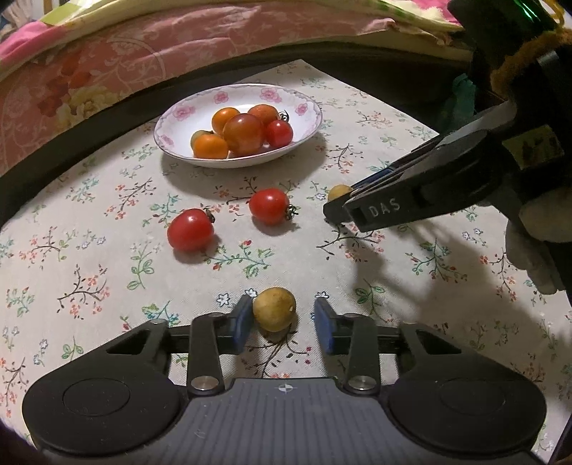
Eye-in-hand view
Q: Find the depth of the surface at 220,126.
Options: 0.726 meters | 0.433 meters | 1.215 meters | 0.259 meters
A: 0.259 meters
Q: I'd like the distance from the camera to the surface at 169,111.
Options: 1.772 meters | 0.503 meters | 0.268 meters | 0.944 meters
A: 0.268 meters
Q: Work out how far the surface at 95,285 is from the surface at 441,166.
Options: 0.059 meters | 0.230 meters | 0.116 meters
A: 0.230 meters
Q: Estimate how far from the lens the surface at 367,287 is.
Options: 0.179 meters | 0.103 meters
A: 0.179 meters
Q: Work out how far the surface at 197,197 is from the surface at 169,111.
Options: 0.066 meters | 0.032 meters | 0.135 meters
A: 0.135 meters
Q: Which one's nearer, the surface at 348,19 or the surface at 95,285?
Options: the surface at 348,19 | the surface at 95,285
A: the surface at 95,285
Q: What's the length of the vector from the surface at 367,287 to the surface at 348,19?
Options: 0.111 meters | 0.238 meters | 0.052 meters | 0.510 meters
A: 0.510 meters
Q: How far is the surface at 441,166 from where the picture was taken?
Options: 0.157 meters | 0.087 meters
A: 0.087 meters
